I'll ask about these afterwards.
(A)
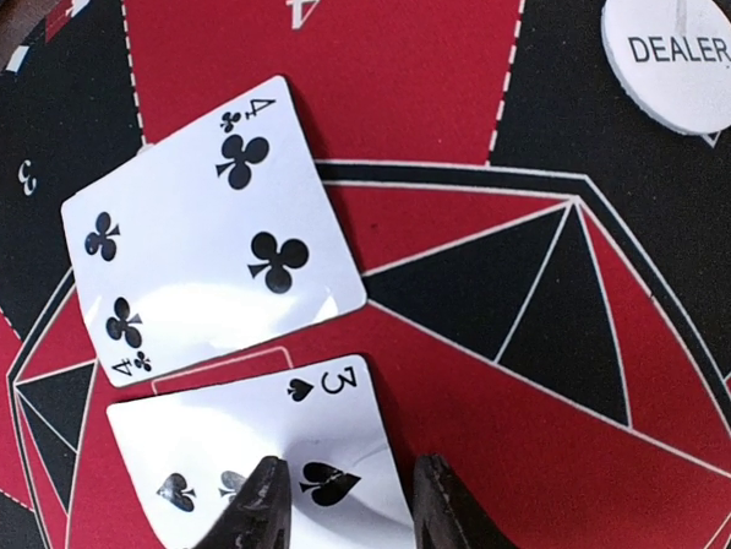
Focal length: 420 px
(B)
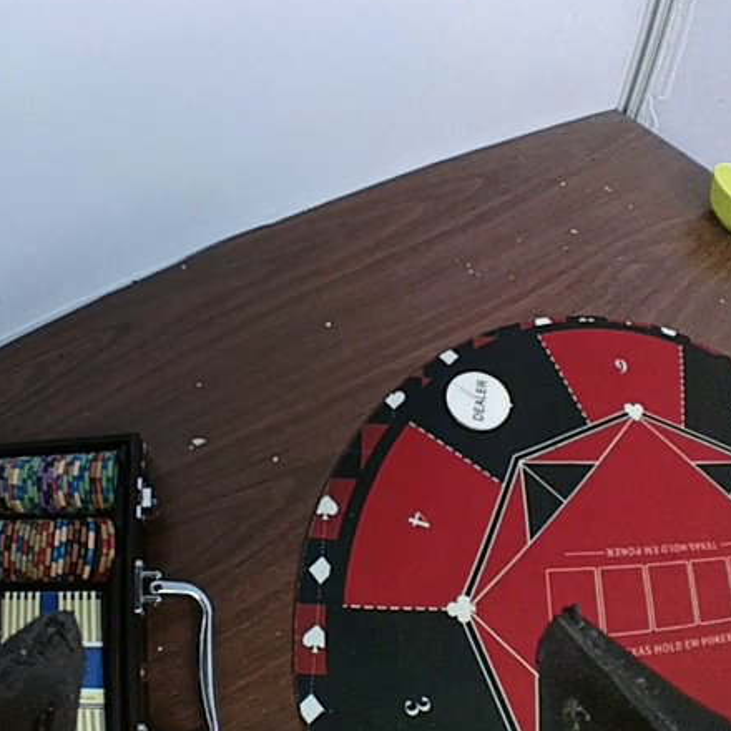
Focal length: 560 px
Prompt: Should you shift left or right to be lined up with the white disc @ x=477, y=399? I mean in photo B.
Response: Right.

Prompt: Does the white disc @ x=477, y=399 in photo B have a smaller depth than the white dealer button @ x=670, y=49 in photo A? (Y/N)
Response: N.

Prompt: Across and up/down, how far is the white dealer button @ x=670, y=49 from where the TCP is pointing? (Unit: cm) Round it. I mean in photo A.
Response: Right: 8 cm, up: 10 cm.

